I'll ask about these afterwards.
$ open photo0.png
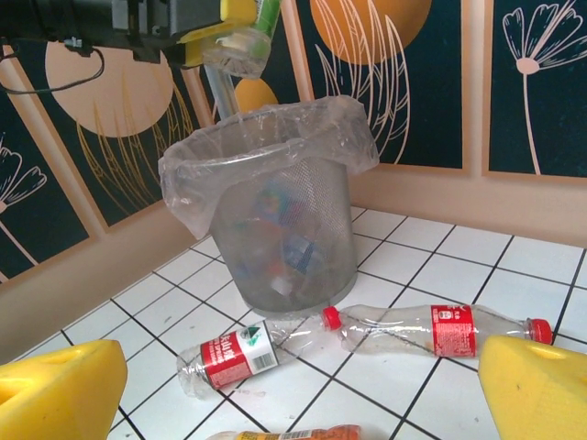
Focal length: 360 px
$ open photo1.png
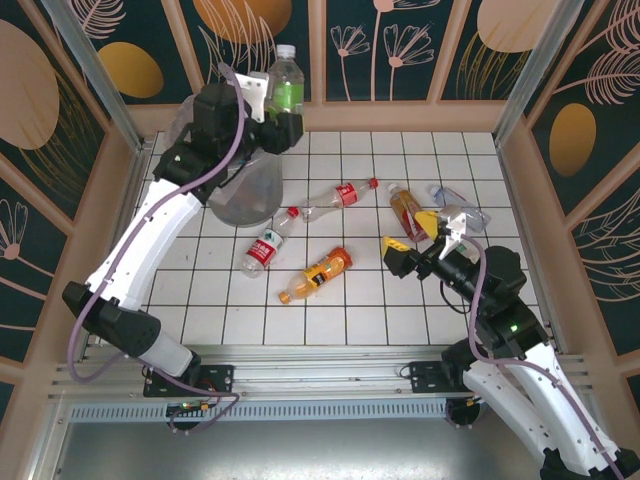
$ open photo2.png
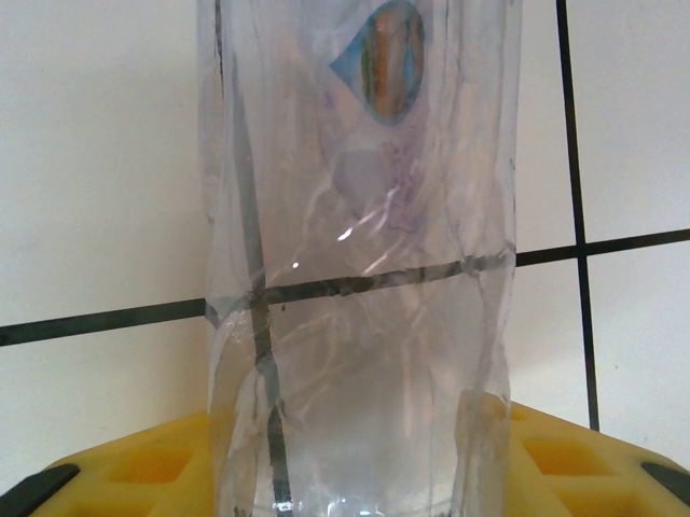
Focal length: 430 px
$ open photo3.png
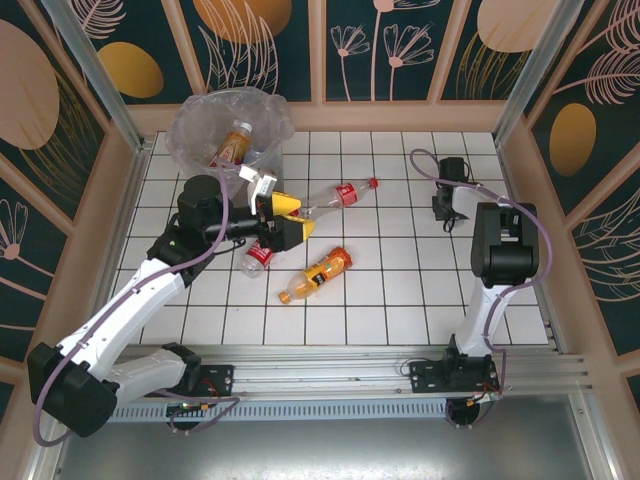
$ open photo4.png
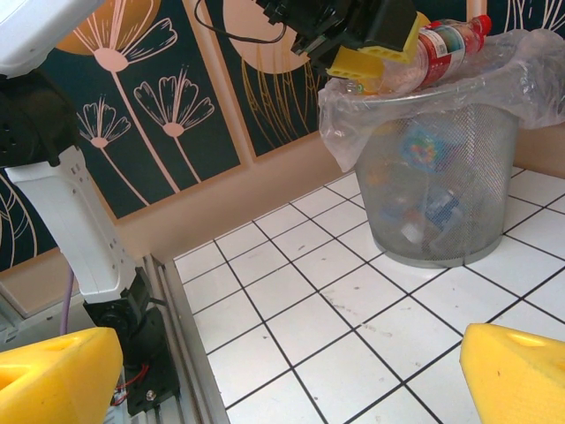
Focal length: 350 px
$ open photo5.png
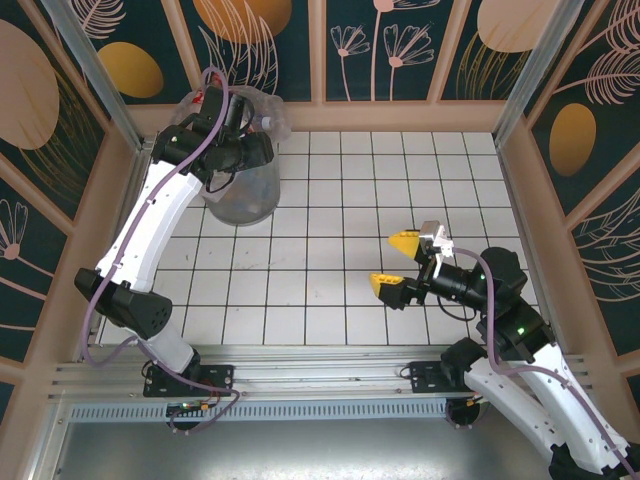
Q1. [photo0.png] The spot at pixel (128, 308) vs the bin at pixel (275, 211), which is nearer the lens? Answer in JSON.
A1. {"answer": "bin at pixel (275, 211)"}

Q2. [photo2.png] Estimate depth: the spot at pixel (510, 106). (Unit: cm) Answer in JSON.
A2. {"answer_cm": 12}

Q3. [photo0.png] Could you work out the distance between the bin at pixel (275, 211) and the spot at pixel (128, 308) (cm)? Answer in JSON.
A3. {"answer_cm": 42}

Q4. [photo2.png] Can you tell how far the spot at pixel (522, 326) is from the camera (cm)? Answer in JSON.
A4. {"answer_cm": 12}

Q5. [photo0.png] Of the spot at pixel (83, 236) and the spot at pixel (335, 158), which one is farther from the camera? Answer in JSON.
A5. {"answer": "spot at pixel (83, 236)"}

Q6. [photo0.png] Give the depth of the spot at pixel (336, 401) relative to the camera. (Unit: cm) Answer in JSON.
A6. {"answer_cm": 43}

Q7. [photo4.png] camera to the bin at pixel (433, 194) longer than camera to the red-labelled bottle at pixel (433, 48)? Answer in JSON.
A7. {"answer": true}

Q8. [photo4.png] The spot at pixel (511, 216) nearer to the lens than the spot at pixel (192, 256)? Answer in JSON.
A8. {"answer": true}

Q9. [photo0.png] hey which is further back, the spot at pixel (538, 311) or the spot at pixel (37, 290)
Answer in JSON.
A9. {"answer": "spot at pixel (37, 290)"}

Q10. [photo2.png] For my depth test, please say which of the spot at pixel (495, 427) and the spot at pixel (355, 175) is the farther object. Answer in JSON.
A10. {"answer": "spot at pixel (355, 175)"}

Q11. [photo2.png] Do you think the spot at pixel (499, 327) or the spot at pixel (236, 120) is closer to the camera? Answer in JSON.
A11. {"answer": "spot at pixel (236, 120)"}

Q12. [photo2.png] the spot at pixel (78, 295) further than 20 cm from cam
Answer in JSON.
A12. {"answer": false}

